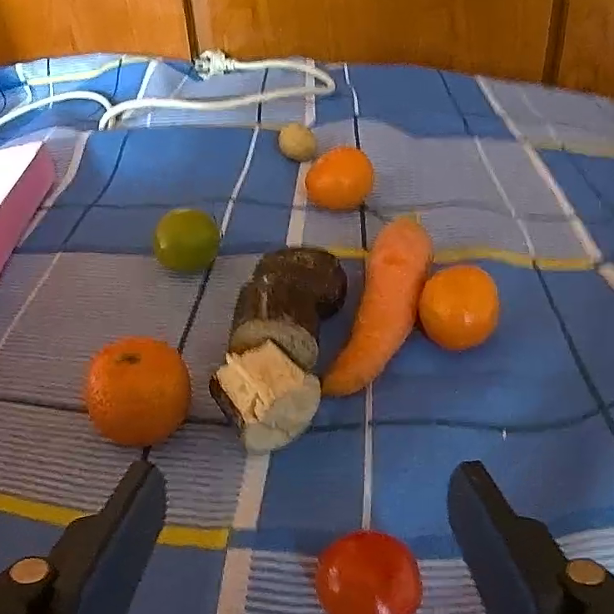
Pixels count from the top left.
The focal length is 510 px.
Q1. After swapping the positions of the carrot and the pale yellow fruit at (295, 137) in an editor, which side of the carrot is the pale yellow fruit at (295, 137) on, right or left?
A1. right

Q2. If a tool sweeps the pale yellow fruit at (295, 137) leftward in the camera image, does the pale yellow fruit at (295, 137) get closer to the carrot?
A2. no

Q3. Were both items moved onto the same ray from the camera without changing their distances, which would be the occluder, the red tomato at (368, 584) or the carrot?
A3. the red tomato

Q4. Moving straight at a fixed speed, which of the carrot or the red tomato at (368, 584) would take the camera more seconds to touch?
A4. the carrot

